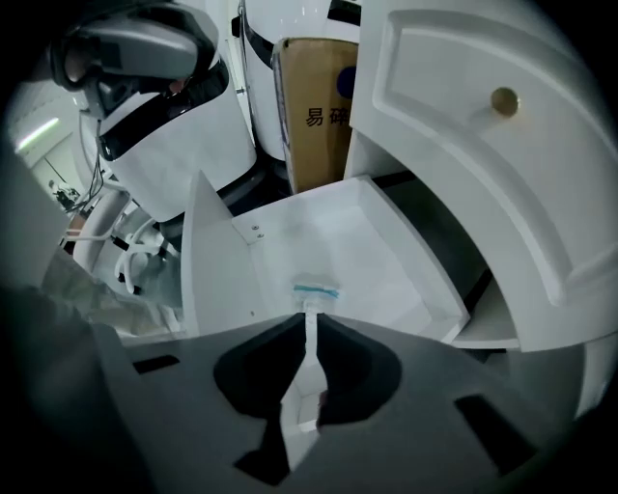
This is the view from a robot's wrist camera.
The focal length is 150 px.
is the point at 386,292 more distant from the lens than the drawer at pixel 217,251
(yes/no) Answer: Yes.
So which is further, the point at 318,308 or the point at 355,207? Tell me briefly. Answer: The point at 355,207 is farther.
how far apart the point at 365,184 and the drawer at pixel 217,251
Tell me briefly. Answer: approx 30.0 centimetres
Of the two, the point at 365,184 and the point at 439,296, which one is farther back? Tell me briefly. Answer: The point at 365,184 is the farther one.
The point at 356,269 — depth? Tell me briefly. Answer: Maybe 28.1 centimetres.
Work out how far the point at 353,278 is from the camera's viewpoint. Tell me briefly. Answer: 27.4 centimetres or so.
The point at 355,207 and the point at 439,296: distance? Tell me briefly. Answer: approx 26.4 centimetres
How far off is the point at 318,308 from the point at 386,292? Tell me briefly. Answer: About 13.7 centimetres, straight-line.
